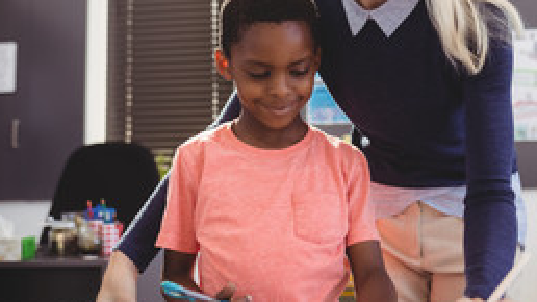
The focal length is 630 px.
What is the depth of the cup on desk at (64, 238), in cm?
213.3
